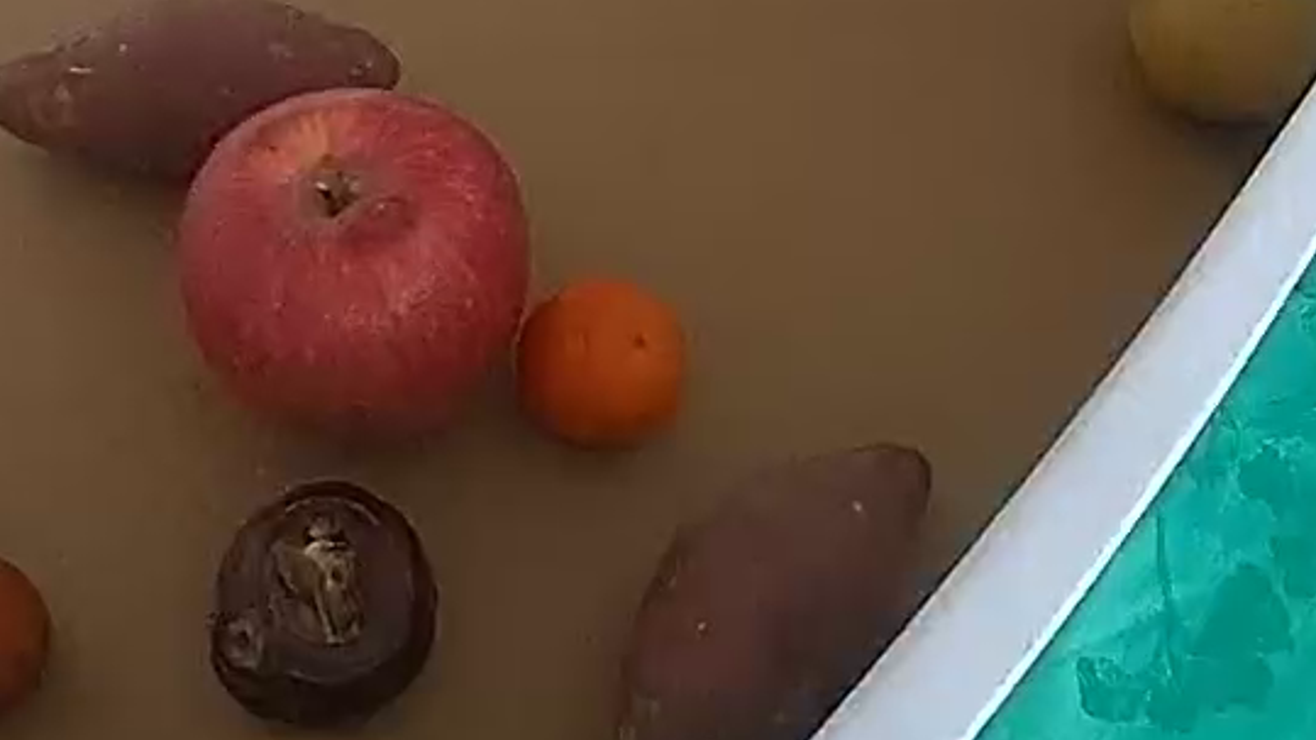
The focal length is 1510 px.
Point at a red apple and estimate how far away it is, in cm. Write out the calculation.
Pixel: (352, 233)
Edges: (179, 262), (526, 262)
Span in the image = 526 - 179 = 347 px
True span ≈ 6.1 cm
Depth = focal length * true span / span in the image = 1510 * 6.1 / 347 = 26.5 cm
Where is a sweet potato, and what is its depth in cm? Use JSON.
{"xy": [787, 587], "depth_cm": 25.1}
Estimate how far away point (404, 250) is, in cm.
25.3
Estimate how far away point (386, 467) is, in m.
0.291
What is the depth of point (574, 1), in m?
0.342
